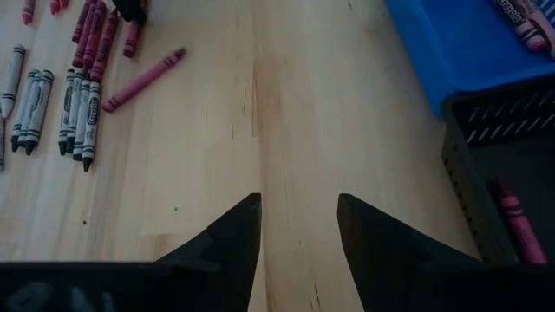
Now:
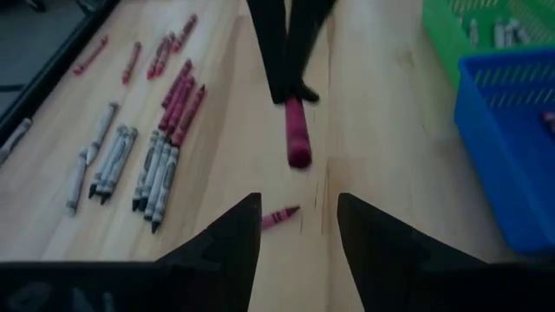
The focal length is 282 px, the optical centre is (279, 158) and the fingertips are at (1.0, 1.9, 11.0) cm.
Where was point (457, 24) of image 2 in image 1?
out of view
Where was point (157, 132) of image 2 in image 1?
[72, 69]
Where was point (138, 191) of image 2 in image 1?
[62, 133]
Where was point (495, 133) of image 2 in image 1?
out of view
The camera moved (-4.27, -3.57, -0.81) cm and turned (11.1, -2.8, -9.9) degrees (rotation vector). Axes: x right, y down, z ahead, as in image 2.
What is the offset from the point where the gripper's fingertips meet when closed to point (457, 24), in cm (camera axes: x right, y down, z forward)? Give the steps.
Same point in image 1: out of view, so can't triangulate
Estimated depth ≈ 24.1 cm
Right of the camera ≈ 15.4 cm
Down from the camera ≈ -11.6 cm
From the fingertips = (right, down, depth) - fingertips = (15.4, -11.6, 24.1) - (1.0, 1.9, 11.0) = (14.4, -13.5, 13.1) cm
Between the fingers? no
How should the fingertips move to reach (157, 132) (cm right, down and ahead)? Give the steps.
Same point in image 1: (72, 69)
Lens distortion: small
With the camera's turn undone = (72, 69) rotated by (-11.1, 2.8, 9.9) degrees = (114, 98)
Disparity in x = 114 - 157 = -43 px
Pixels from centre = 114 - 279 = -165 px
Depth = (focal length * move right - pixels from centre * move ahead) / disparity = (282 * (-4.27) - (-165) * (-0.81)) / (-43) = (-1204.14 - 133.65) / (-43) = -1337.79 / (-43) = 31.1 cm
Right of the camera = (x - centre x) * depth / focal length = (157 - 279) * 31.1 / 282 = -13.5 cm
Down from the camera = (y - centre y) * depth / focal length = (132 - 158) * 31.1 / 282 = -2.9 cm
From the fingertips = (right, down, depth) - fingertips = (-13.5, -2.9, 31.1) - (1.0, 1.9, 11.0) = (-14.5, -4.8, 20.1) cm
Between the fingers? no
